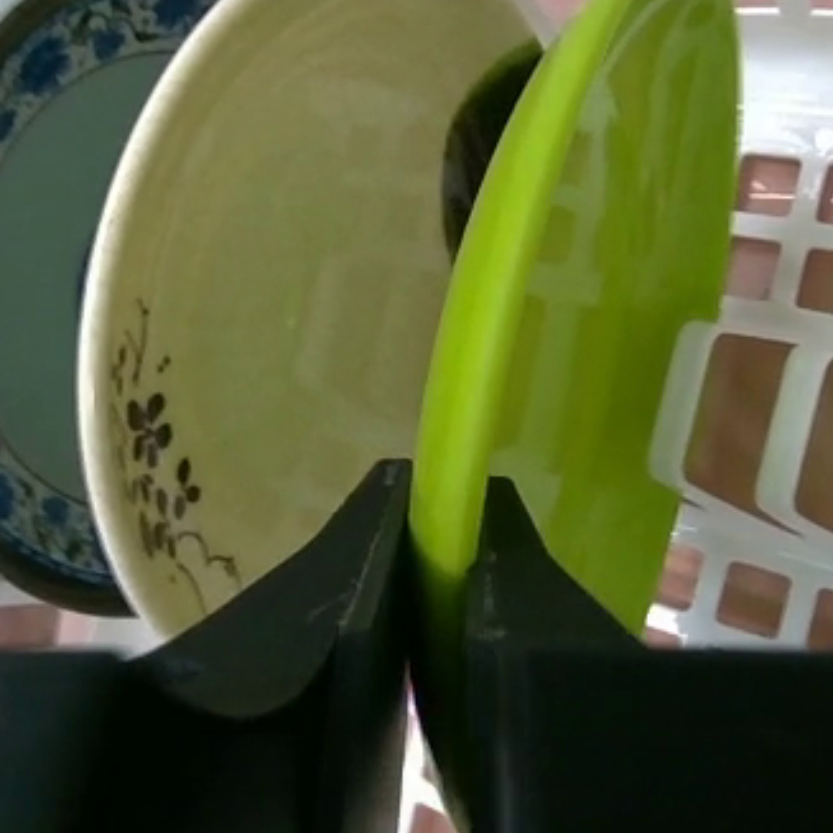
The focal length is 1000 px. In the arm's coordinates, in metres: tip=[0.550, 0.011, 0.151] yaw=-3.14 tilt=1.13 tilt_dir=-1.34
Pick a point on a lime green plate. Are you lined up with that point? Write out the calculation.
Lime green plate: at (594, 253)
Spot straight below the gripper: (584, 514)
Gap right in the image ≈ 0.013 m
Gap up in the image ≈ 0.045 m
Image right, in the arm's axes = (cos(yaw), sin(yaw)) = (cos(-3.14), sin(-3.14)) = (-1.000, -0.002)
Image up, in the arm's axes = (-sin(yaw), cos(yaw)) = (0.002, -1.000)
Move = gap right × image right + gap up × image up = 0.013 × (-1.000, -0.002) + 0.045 × (0.002, -1.000) = (-0.013, -0.045) m
New position = tip + move = (0.550, 0.011) + (-0.013, -0.045) = (0.537, -0.034) m
Distance to move = √((-0.013)² + (-0.045)²) = 0.047 m
Lined up (within 0.02 m)? 0.047 ≥ 0.02, so no
